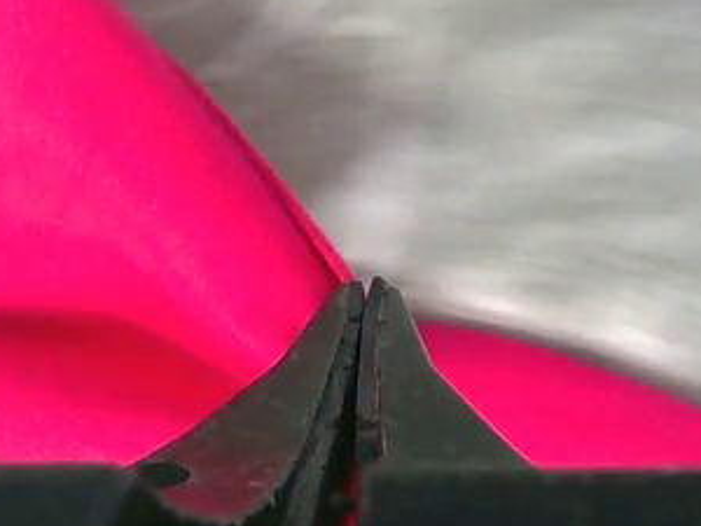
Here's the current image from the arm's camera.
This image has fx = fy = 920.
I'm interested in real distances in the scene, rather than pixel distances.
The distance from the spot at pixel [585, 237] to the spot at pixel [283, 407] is 13 centimetres.
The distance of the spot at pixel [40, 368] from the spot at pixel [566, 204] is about 13 centimetres.
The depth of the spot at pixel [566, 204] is 20 centimetres.
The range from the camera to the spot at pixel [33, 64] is 18 centimetres.
